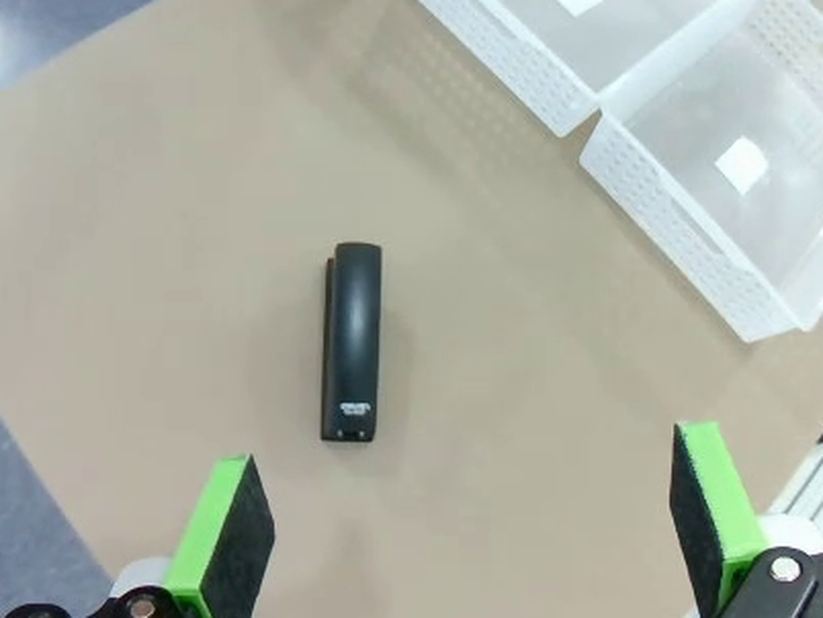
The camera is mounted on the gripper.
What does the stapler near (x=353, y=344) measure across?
about 1.3 in
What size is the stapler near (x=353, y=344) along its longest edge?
about 4.6 in
